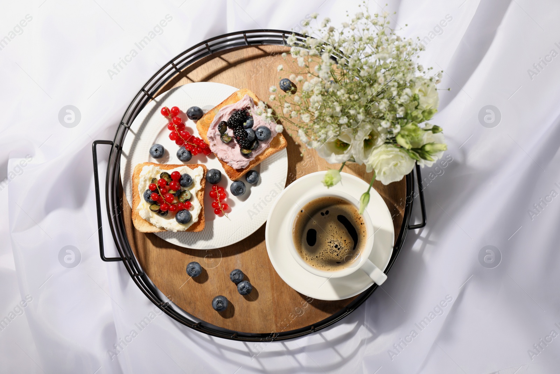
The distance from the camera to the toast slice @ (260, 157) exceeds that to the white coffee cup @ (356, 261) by 2.5 inches.
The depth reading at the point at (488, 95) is 19.6 inches.
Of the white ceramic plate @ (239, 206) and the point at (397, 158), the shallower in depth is the point at (397, 158).
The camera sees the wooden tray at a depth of 19.4 inches.
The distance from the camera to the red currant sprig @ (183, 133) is 19.4 inches.
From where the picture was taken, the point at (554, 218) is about 18.1 inches away.
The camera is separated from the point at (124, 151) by 19.5 inches.
